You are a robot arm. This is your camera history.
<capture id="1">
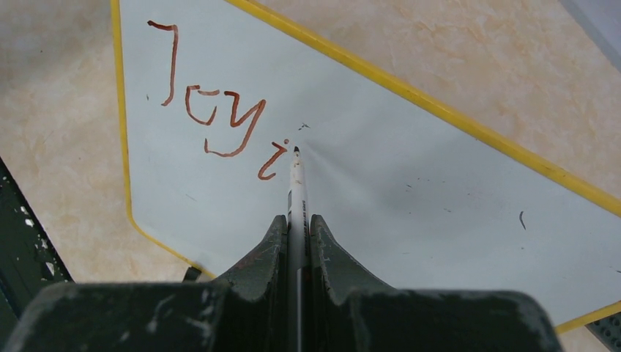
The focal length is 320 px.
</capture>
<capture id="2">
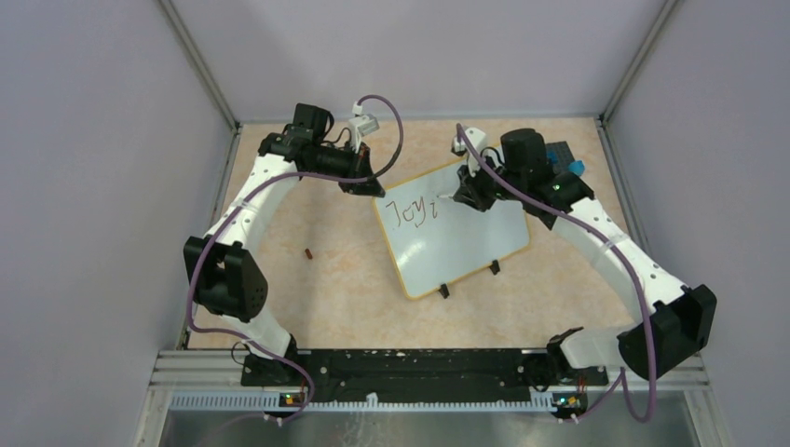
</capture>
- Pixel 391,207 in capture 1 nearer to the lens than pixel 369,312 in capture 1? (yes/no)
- No.
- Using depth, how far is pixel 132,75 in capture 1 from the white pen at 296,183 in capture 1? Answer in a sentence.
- The direct distance between pixel 132,75 in capture 1 and the white pen at 296,183 in capture 1 works out to 14.9 cm.
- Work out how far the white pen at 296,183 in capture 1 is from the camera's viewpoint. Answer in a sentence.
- In camera coordinates, the white pen at 296,183 in capture 1 has a depth of 15.8 cm.
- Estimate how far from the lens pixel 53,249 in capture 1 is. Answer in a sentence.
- Relative to the camera, pixel 53,249 in capture 1 sits at a depth of 37.0 cm.
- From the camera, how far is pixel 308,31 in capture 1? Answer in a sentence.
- The distance from the camera to pixel 308,31 in capture 1 comes out to 15.9 cm.
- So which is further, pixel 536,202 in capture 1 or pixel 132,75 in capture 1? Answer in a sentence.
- Of pixel 536,202 in capture 1 and pixel 132,75 in capture 1, the camera is farther from pixel 132,75 in capture 1.
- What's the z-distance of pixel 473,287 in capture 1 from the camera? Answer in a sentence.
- Pixel 473,287 in capture 1 appears at a camera distance of 21.6 cm.
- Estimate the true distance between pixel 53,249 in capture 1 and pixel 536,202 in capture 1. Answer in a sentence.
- The actual distance between pixel 53,249 in capture 1 and pixel 536,202 in capture 1 is close to 47.7 cm.
